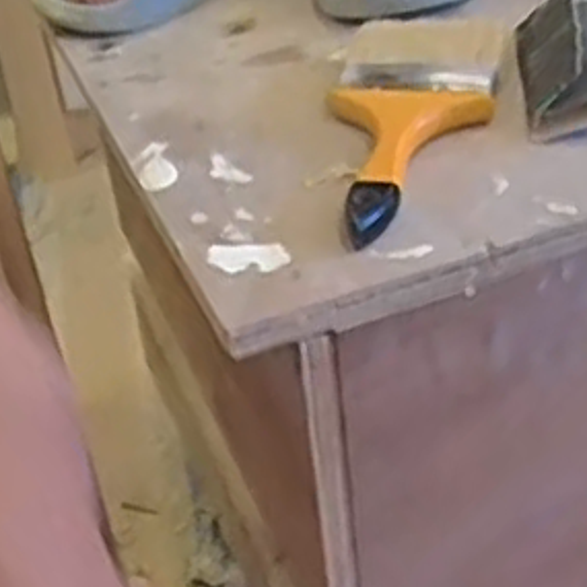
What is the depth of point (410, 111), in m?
0.642
